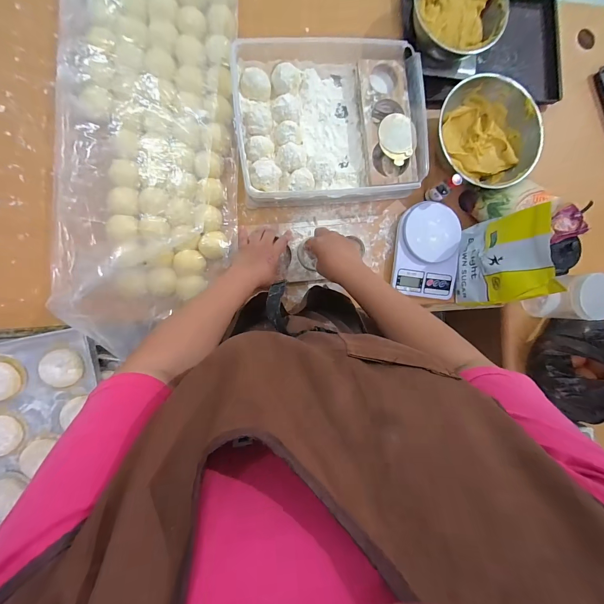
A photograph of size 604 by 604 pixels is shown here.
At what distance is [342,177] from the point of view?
61.4 centimetres

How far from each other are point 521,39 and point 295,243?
28.40 inches

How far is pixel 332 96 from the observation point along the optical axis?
0.614 meters

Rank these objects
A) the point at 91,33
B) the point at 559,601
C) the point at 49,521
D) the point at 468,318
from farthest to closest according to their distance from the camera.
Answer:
the point at 468,318 > the point at 91,33 > the point at 49,521 > the point at 559,601

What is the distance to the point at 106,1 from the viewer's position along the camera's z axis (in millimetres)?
534

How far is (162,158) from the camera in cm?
53.1

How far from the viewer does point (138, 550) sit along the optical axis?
14.2 cm

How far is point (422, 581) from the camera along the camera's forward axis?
0.144 meters

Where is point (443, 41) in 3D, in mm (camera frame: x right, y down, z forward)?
(278, -511, 578)

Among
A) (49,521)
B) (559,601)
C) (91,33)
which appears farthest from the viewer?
(91,33)

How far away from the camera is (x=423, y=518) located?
160 millimetres

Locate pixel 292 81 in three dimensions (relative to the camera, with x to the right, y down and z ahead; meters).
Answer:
(-0.018, -0.425, 0.567)

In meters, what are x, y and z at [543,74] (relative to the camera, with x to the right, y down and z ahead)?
(0.555, -0.524, 0.677)

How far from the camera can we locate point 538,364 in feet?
2.059

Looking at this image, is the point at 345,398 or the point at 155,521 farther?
the point at 345,398

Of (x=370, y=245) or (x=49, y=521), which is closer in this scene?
(x=49, y=521)

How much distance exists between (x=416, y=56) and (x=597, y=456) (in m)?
0.701

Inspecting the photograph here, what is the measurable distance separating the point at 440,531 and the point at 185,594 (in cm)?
12.8

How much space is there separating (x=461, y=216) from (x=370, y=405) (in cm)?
60.9

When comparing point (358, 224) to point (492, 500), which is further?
point (358, 224)

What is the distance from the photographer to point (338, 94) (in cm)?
61.5

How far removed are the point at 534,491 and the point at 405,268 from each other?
498mm
